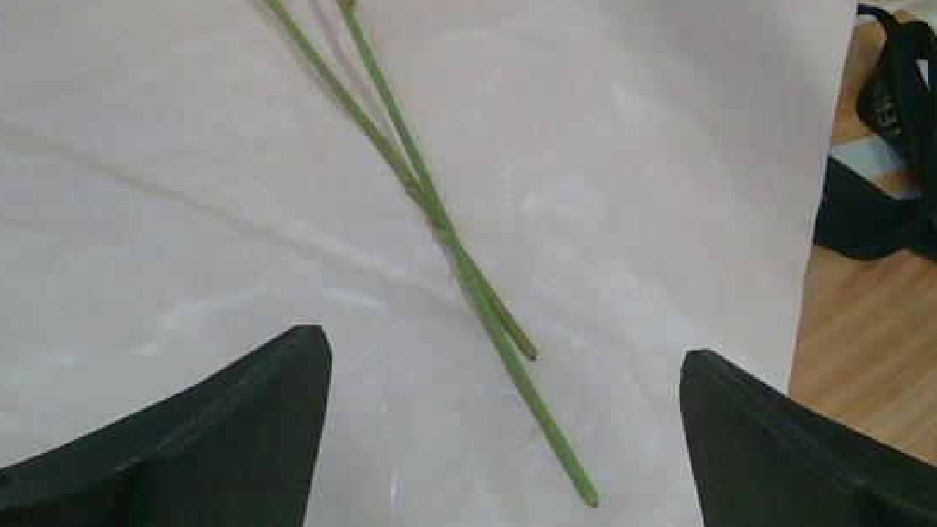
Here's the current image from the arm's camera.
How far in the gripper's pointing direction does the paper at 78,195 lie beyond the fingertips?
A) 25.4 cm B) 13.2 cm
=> B
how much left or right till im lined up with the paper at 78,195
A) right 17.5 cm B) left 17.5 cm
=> B
